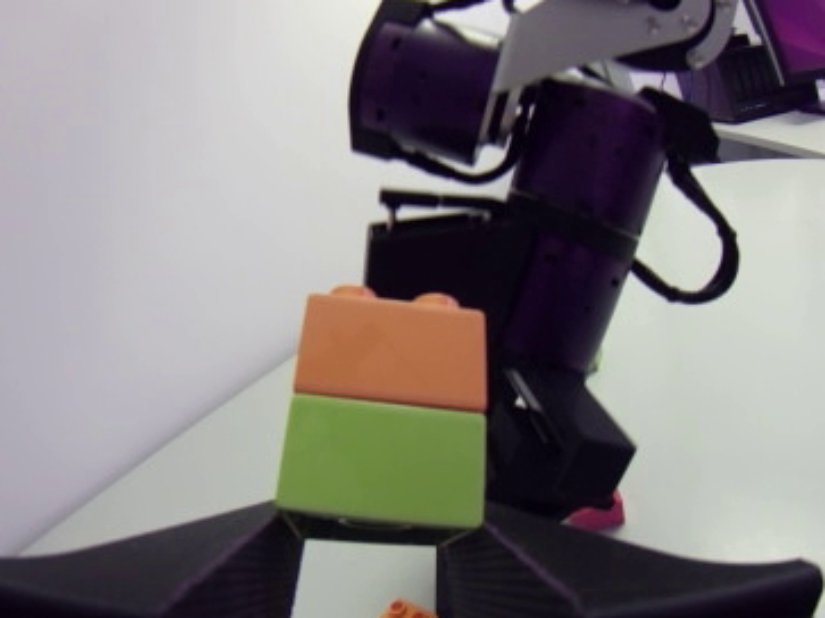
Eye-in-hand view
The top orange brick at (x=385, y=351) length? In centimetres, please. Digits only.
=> 3.2
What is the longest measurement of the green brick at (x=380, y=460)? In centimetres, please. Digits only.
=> 3.3
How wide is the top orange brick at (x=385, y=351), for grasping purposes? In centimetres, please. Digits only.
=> 1.8
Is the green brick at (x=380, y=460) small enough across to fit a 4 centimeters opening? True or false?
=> true
